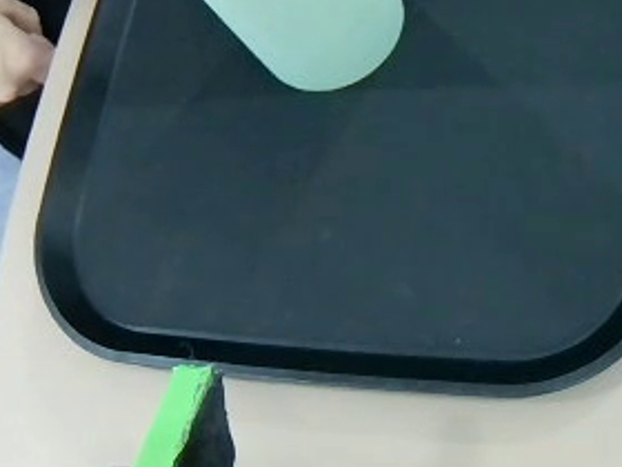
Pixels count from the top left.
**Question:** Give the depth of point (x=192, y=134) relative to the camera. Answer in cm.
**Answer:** 35.1

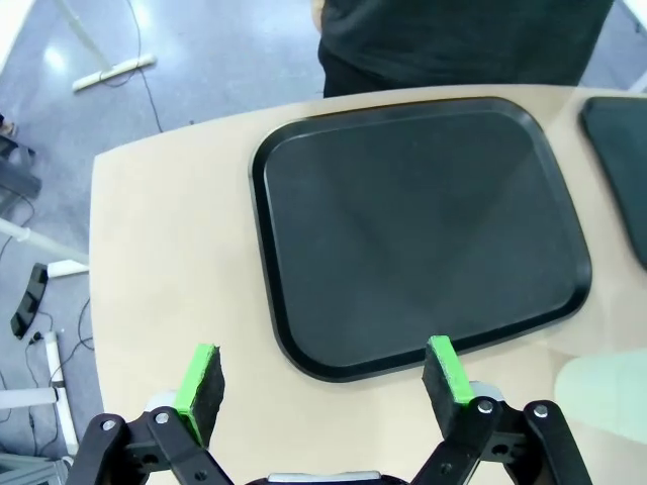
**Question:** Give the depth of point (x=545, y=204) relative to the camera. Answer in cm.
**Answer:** 35.9

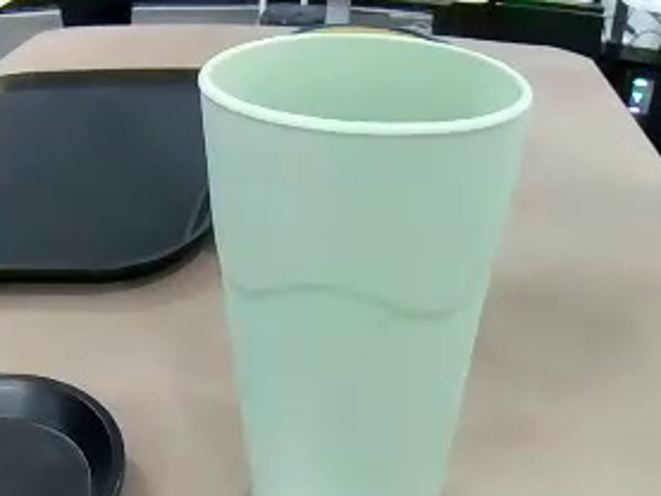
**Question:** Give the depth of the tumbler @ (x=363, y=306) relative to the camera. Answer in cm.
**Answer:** 21.4

